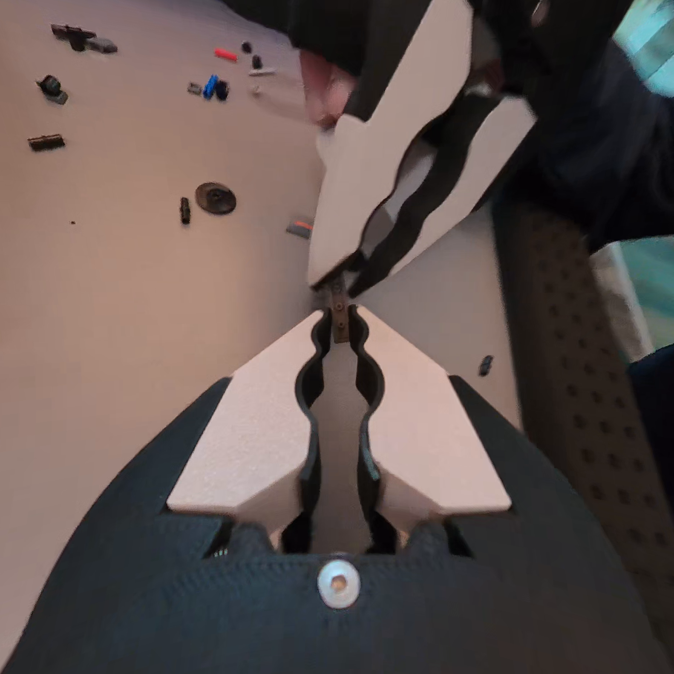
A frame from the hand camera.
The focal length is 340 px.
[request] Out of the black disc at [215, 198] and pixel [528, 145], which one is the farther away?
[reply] The black disc at [215, 198].
